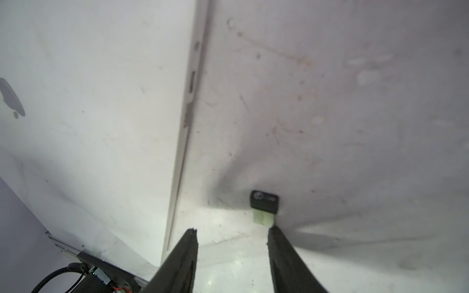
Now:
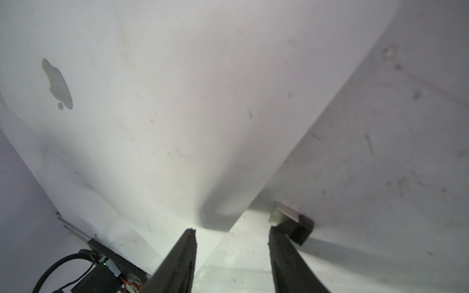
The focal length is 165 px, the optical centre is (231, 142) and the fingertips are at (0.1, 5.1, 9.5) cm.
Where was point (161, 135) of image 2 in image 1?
[94, 125]
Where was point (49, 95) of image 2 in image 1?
[5, 106]
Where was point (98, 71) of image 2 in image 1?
[32, 74]
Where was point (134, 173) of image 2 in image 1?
[87, 168]
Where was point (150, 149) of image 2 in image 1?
[91, 140]
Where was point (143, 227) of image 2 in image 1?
[112, 224]
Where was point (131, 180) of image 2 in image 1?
[88, 176]
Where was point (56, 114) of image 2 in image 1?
[14, 123]
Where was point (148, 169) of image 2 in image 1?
[95, 161]
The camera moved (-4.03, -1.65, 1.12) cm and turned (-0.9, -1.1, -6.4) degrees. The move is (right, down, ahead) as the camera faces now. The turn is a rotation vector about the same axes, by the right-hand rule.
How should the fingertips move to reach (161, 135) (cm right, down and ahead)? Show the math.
Match in image 1: (94, 125)
Lens distortion: small
Corrected for the turn = (94, 125) rotated by (0.9, 1.1, 6.4) degrees = (102, 108)
Shift in x = 102 - 161 = -59 px
Pixels from centre = 102 - 231 = -129 px
Depth = (focal length * move right - pixels from centre * move ahead) / shift = (165 * (-4.03) - (-129) * 1.12) / (-59) = (-664.95 - (-144.48)) / (-59) = -520.47 / (-59) = 8.8 cm
Right of the camera = (x - centre x) * depth / focal length = (161 - 231) * 8.8 / 165 = -3.7 cm
Down from the camera = (y - centre y) * depth / focal length = (135 - 142) * 8.8 / 165 = -0.4 cm
Offset = (right, down, depth) - fingertips = (-3.7, -0.4, 8.8) - (0.1, 5.1, 9.5) = (-3.8, -5.5, -0.7) cm
Would the fingertips close on that exact spot? no
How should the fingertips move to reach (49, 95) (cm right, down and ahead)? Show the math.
Match in image 1: (5, 106)
Lens distortion: small
Corrected for the turn = (5, 106) rotated by (0.9, 1.1, 6.4) degrees = (18, 80)
Shift in x = 18 - 49 = -31 px
Pixels from centre = 18 - 231 = -213 px
Depth = (focal length * move right - pixels from centre * move ahead) / shift = (165 * (-4.03) - (-213) * 1.12) / (-31) = (-664.95 - (-238.56)) / (-31) = -426.39 / (-31) = 13.8 cm
Right of the camera: about -15.3 cm
Down from the camera: about -3.7 cm
Offset = (right, down, depth) - fingertips = (-15.3, -3.7, 13.8) - (0.1, 5.1, 9.5) = (-15.4, -8.8, 4.3) cm
Would the fingertips close on that exact spot? no
